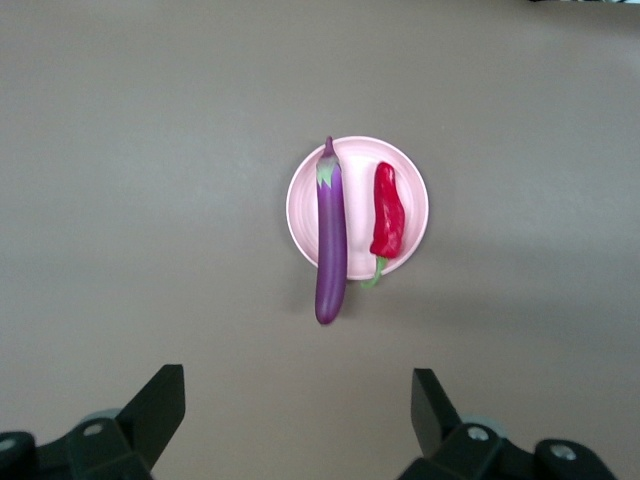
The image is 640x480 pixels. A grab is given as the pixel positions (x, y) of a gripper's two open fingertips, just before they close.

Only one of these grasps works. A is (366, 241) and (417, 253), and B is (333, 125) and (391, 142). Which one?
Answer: A

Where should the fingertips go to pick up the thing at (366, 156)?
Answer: [[365, 236], [428, 230]]

